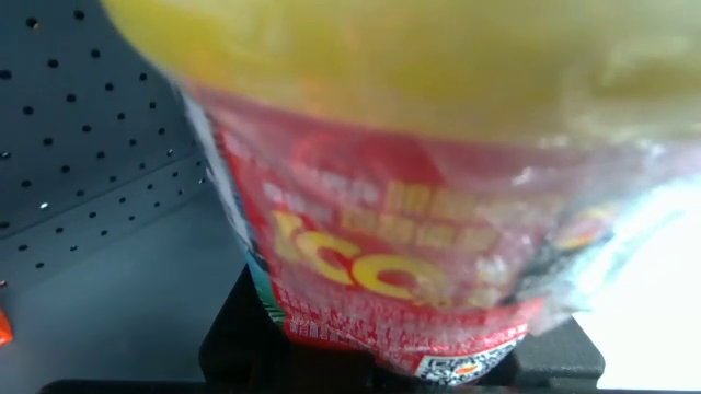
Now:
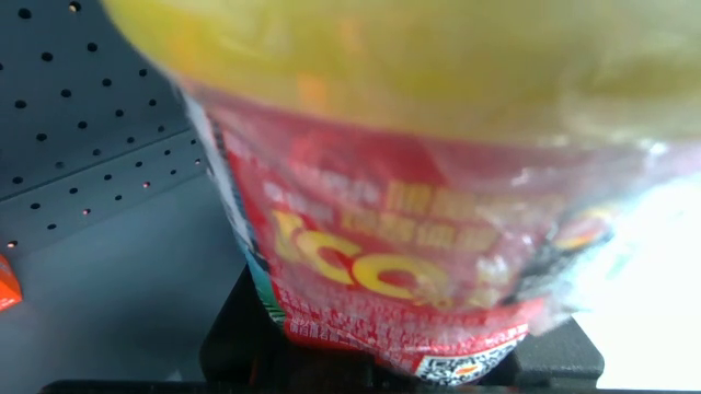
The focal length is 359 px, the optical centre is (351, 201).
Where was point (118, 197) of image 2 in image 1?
[104, 232]
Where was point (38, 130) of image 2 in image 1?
[23, 177]
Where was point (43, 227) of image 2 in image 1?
[32, 266]
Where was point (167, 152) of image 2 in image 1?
[149, 186]
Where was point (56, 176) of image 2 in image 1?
[42, 218]
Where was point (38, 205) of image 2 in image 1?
[26, 246]
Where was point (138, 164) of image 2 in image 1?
[122, 200]
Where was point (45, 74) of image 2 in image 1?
[27, 125]
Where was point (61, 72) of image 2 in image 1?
[43, 122]
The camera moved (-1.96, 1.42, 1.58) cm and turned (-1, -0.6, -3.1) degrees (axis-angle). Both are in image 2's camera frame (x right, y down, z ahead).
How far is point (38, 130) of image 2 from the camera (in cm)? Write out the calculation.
In image 1: (23, 177)
Lens distortion: small
Without the rotation = (23, 177) rotated by (1, 0.6, 3.1) degrees = (31, 153)
Parallax in y = 153 - 130 = 23 px
Pixels from centre = 153 - 201 = -48 px
Depth = (focal length * move down - pixels from centre * move ahead) / parallax = (359 * 1.42 - (-48) * 1.58) / 23 = (509.78 - (-75.84)) / 23 = 585.62 / 23 = 25.5 cm
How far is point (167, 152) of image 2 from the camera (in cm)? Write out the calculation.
In image 1: (149, 186)
Lens distortion: small
Without the rotation = (149, 186) rotated by (1, 0.6, 3.1) degrees = (155, 169)
Parallax in y = 169 - 152 = 17 px
Pixels from centre = 169 - 201 = -32 px
Depth = (focal length * move down - pixels from centre * move ahead) / parallax = (359 * 1.42 - (-32) * 1.58) / 17 = (509.78 - (-50.56)) / 17 = 560.34 / 17 = 33.0 cm
